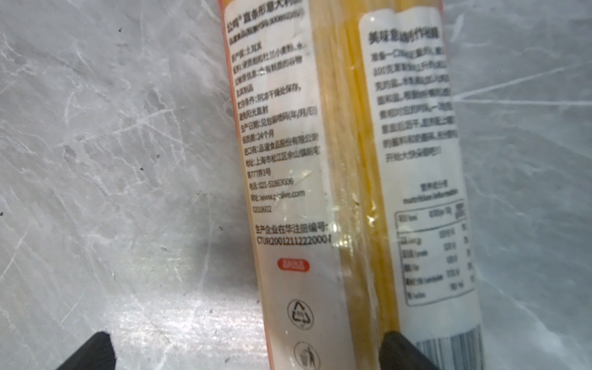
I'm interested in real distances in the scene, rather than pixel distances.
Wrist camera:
I'm wondering how far the spot at (x=515, y=116) is from the spot at (x=586, y=16). That's roughly 0.045 metres.
the spot at (x=121, y=164) further than 0.18 metres from cam no
Check which of the spot at (x=293, y=281) and the spot at (x=586, y=16) is farther from the camera. The spot at (x=586, y=16) is further.
Estimate depth: the spot at (x=515, y=116). The depth is 0.137 metres.
